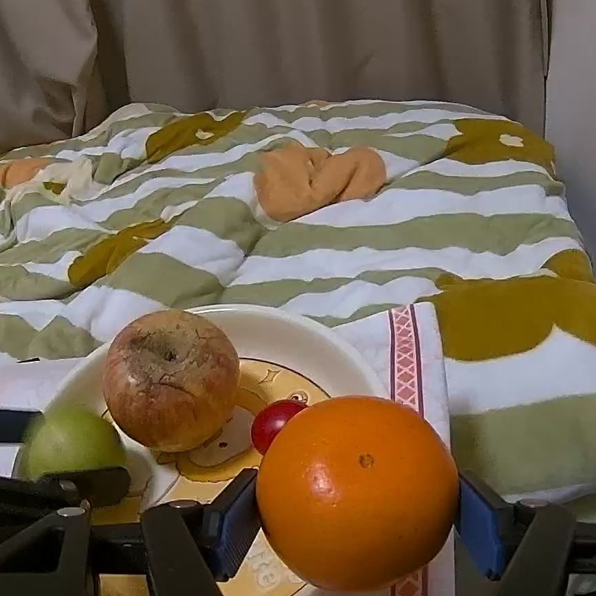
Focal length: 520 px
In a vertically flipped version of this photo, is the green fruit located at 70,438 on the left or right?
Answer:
left
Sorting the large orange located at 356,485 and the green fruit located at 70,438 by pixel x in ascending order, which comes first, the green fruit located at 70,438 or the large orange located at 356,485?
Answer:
the green fruit
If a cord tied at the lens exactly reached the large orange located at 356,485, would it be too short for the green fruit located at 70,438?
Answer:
yes
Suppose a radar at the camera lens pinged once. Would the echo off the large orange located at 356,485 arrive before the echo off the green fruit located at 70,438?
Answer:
yes
